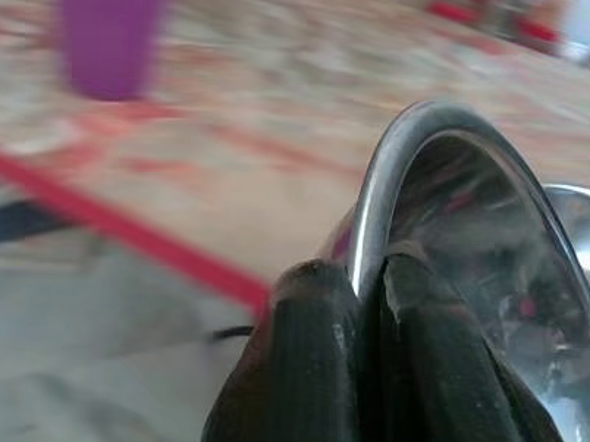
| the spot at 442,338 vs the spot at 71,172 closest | The spot at 442,338. |
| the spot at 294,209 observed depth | 34.5 cm. |
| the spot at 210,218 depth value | 31.6 cm. |
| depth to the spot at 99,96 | 40.4 cm. |
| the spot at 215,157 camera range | 37.9 cm. |
